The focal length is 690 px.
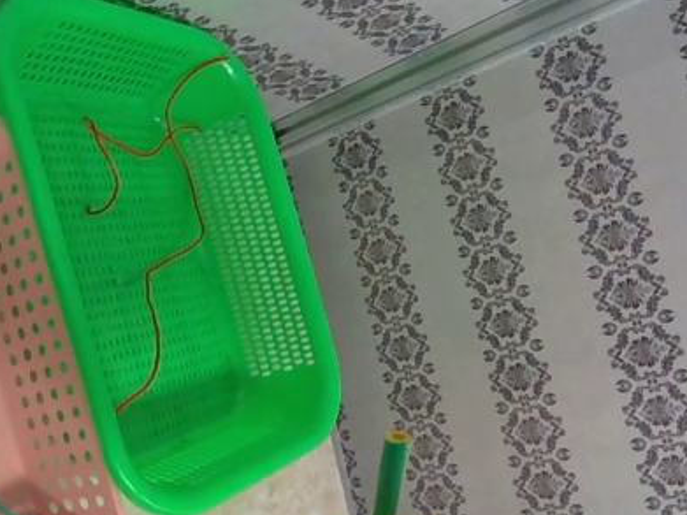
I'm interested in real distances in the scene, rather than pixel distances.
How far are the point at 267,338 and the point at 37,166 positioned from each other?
28.0 centimetres

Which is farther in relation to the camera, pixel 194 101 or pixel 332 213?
pixel 332 213

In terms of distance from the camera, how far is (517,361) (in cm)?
74.0

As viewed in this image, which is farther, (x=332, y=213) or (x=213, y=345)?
(x=332, y=213)

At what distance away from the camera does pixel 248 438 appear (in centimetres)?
59.5

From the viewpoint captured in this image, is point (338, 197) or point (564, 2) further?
point (338, 197)

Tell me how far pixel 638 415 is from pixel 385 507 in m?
0.66

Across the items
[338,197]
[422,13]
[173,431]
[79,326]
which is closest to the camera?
[79,326]

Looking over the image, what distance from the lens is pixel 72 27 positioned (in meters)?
0.52

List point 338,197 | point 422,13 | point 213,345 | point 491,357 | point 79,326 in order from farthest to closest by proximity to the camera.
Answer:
1. point 338,197
2. point 491,357
3. point 422,13
4. point 213,345
5. point 79,326

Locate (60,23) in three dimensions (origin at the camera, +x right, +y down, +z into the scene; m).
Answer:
(-0.200, -0.164, 0.511)

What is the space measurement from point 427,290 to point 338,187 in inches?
6.93

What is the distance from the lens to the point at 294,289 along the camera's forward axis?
64.9 centimetres

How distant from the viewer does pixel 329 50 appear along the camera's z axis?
28.85 inches

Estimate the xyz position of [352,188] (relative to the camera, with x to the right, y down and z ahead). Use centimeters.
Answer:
(1.2, -8.2, 85.8)

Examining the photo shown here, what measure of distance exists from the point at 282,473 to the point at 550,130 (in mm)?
450

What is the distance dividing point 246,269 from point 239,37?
0.714ft

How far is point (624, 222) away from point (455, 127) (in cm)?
21.5

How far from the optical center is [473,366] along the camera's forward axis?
0.77 meters

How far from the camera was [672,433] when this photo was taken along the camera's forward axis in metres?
0.65

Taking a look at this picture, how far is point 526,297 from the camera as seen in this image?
737 millimetres

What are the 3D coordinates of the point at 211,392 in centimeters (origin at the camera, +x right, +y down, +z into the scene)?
(-12.1, 12.5, 63.5)

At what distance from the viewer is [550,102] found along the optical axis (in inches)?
28.58
